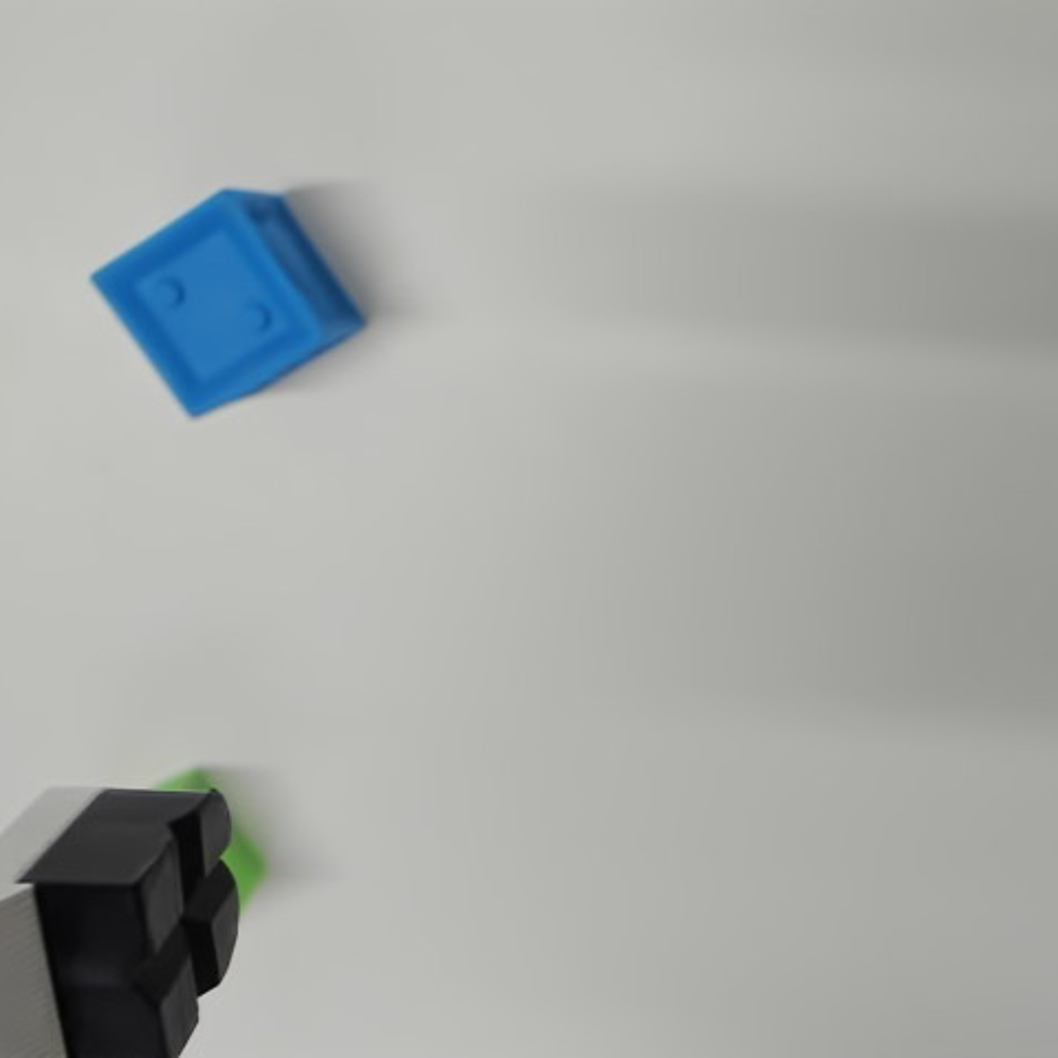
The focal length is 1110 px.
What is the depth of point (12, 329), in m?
0.409
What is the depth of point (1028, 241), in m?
0.406
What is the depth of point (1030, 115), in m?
0.396
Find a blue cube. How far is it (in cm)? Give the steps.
Location: (228, 298)
Endpoints: (147, 354), (311, 245)
Apparent span = sqrt((311 - 147)^2 + (354 - 245)^2) = 197 px
True span: about 6.6 cm
Depth = focal length * true span / apparent span = 1110 * 6.6 / 197 = 37.2 cm
